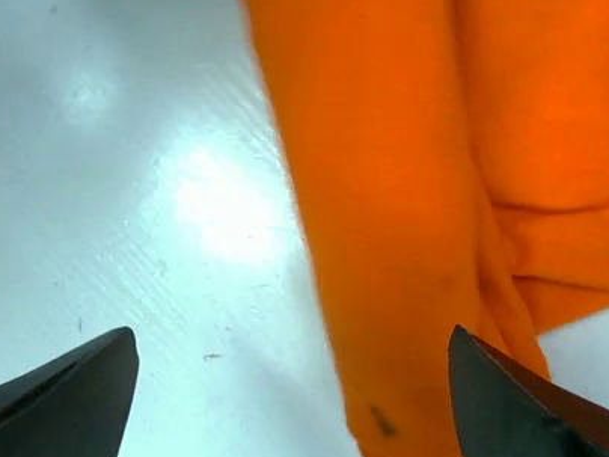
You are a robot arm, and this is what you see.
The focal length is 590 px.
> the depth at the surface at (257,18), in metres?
0.187
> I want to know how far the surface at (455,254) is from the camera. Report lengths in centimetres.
17.5
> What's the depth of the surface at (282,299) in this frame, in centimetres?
22.4
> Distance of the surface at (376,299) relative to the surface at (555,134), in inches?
3.1
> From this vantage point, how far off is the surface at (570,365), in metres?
0.203
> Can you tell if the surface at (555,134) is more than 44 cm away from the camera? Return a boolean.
False
